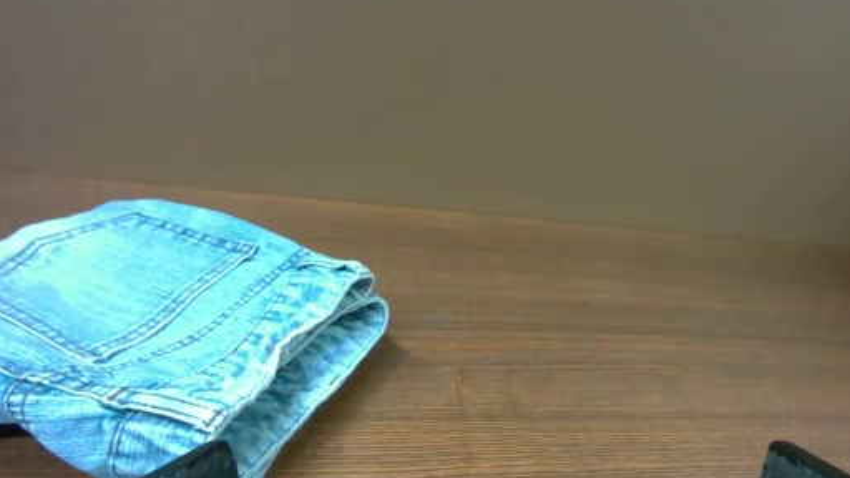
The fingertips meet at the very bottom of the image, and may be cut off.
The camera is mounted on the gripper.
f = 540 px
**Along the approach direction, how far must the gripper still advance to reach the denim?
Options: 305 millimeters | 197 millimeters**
197 millimeters

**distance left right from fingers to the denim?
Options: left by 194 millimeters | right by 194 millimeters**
left by 194 millimeters

